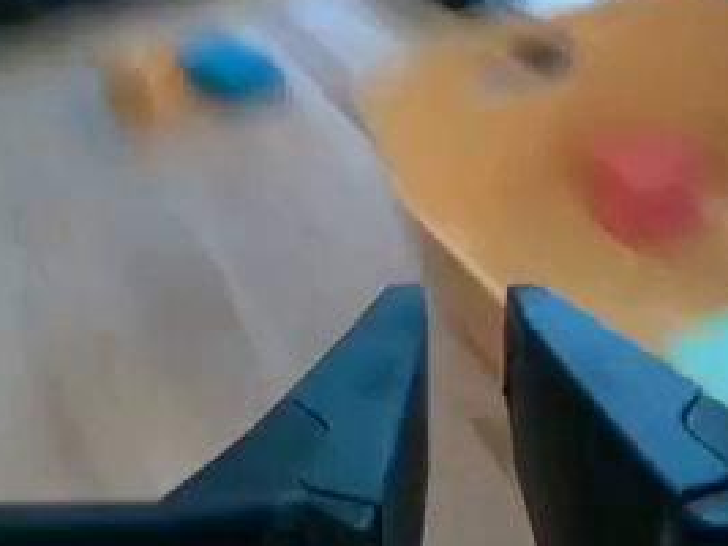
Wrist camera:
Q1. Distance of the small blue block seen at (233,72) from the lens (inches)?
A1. 17.3 in

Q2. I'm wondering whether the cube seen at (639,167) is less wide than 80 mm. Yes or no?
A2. yes

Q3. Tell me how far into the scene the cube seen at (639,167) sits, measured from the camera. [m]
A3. 0.312 m

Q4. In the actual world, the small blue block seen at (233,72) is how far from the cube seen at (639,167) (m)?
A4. 0.215 m

